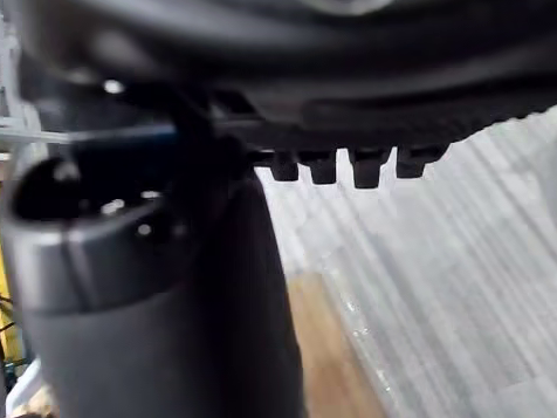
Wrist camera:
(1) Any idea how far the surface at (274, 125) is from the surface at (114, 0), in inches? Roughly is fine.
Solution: About 1 in
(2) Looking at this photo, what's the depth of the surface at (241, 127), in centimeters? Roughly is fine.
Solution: About 6 cm
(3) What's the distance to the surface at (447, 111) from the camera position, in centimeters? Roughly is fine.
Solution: About 6 cm
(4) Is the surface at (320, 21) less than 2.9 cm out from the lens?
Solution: No
